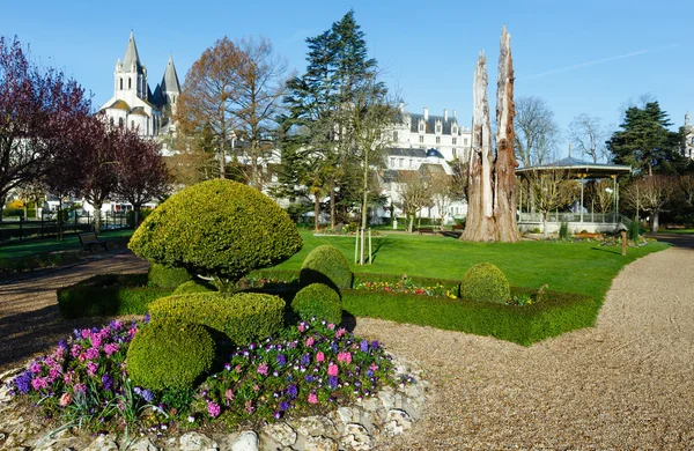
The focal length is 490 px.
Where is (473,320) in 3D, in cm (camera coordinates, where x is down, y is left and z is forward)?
(163, -217, 848)

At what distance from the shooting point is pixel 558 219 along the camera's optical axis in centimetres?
3650

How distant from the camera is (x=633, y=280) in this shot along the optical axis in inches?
572

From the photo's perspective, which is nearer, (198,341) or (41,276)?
(198,341)

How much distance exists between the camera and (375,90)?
18797mm

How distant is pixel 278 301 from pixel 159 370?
71.6 inches

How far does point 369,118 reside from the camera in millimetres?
17578

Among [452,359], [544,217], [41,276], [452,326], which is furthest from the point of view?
[544,217]

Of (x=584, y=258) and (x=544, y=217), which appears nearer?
(x=584, y=258)

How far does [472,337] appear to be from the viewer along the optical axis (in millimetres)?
8305

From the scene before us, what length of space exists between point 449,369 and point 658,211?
154ft

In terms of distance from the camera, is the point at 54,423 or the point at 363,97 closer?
the point at 54,423

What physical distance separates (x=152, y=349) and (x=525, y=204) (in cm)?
4936

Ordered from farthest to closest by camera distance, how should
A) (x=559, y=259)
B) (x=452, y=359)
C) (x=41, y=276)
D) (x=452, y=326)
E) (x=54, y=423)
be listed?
1. (x=559, y=259)
2. (x=41, y=276)
3. (x=452, y=326)
4. (x=452, y=359)
5. (x=54, y=423)

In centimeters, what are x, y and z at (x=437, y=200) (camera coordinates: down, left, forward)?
(-257, -940, 5125)

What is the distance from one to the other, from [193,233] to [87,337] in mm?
1723

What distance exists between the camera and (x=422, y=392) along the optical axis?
575 cm

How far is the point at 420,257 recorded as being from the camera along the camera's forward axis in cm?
1823

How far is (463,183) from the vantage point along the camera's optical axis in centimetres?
4741

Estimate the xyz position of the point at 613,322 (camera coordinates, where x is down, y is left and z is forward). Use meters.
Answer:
(1.88, -5.18, 9.61)

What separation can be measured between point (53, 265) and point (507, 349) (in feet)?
50.0

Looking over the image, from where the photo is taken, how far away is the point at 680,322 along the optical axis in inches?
378

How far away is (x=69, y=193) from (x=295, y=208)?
16279 mm
